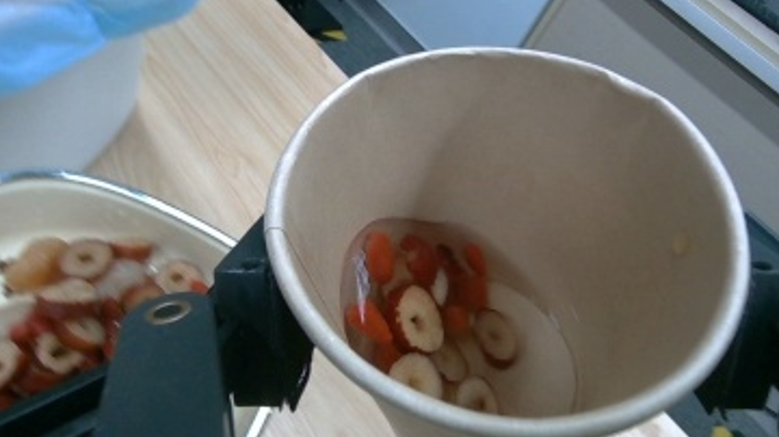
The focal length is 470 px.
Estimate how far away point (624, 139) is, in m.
0.096
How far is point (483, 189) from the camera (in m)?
0.137
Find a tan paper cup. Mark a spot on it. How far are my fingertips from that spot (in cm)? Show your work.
Where the fingertips would meet: at (475, 219), depth ≈ 11.2 cm
Tan paper cup: at (507, 143), depth ≈ 12.3 cm
Ahead = object depth − fingertip depth = 12.3 − 11.2 = 1.1 cm
Right of the fingertips ≈ 0.9 cm
Down from the fingertips ≈ -1.9 cm
Distance = √(ahead² + right² + down²) = √(1.1² + 0.9² + (-1.9)²) = 2.4 cm
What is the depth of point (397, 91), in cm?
10.1
